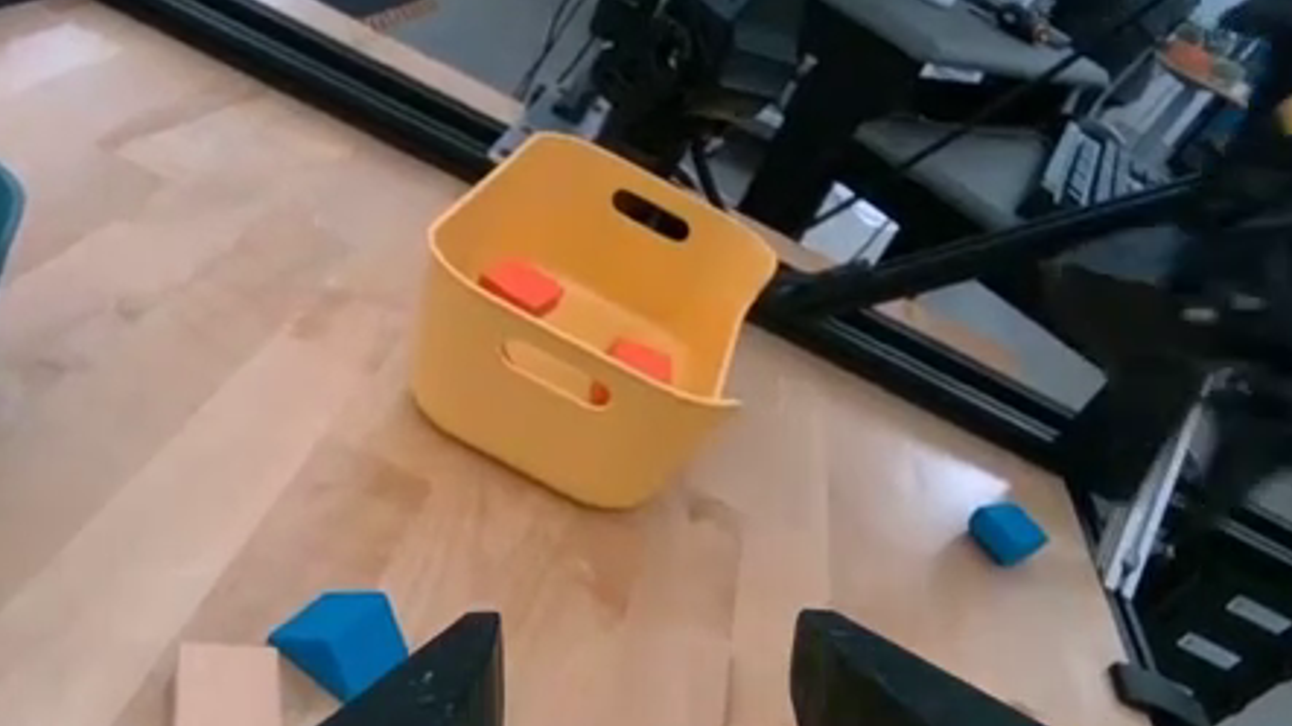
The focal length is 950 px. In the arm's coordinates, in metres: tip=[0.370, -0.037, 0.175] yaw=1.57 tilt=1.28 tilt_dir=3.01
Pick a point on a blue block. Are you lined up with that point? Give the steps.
Blue block: pixel (336, 639)
Spot straight below the gripper: below the image
Offset right in the image ≈ -0.020 m
Offset up in the image ≈ 0.128 m
Image right, in the arm's axes = (cos(yaw), sin(yaw)) = (cos(1.57), sin(1.57)) = (0.001, 1.000)
Image up, in the arm's axes = (-sin(yaw), cos(yaw)) = (-1.000, 0.001)
Move = offset right · image right + offset up · image up = -0.020 · (0.001, 1.000) + 0.128 · (-1.000, 0.001) = (-0.128, -0.020) m
Target = tip + move = (0.370, -0.037) + (-0.128, -0.020) = (0.242, -0.057) m
Distance to move = √((-0.128)² + (-0.020)²) = 0.130 m
Lined up (within 0.02 m)? 0.130 ≥ 0.02, so no
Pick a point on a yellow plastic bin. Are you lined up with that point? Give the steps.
Yellow plastic bin: pixel (660, 266)
Spot straight below the gripper: below the image
Offset right in the image ≈ 0.099 m
Offset up in the image ≈ 0.420 m
Image right, in the arm's axes = (cos(yaw), sin(yaw)) = (cos(1.57), sin(1.57)) = (0.001, 1.000)
Image up, in the arm's axes = (-sin(yaw), cos(yaw)) = (-1.000, 0.001)
Move = offset right · image right + offset up · image up = 0.099 · (0.001, 1.000) + 0.420 · (-1.000, 0.001) = (-0.420, 0.099) m
Target = tip + move = (0.370, -0.037) + (-0.420, 0.099) = (-0.050, 0.062) m
Distance to move = √((-0.420)² + 0.099²) = 0.432 m
Lined up (within 0.02 m)? 0.432 ≥ 0.02, so no
